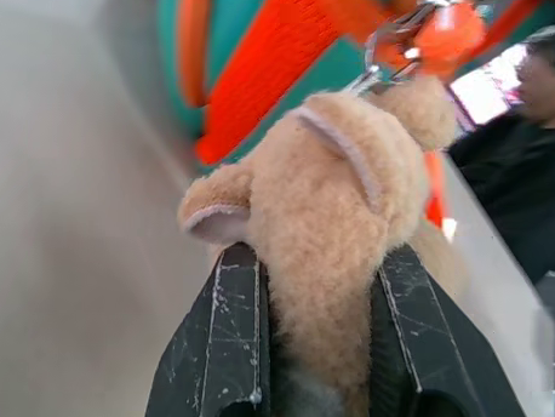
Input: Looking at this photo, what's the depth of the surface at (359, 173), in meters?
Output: 0.074
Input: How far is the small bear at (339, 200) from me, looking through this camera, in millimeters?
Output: 74
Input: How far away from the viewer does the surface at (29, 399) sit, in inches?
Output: 3.9
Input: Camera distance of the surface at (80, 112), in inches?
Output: 6.3
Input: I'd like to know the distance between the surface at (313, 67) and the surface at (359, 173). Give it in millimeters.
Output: 97
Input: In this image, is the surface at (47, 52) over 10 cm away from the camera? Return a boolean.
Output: true
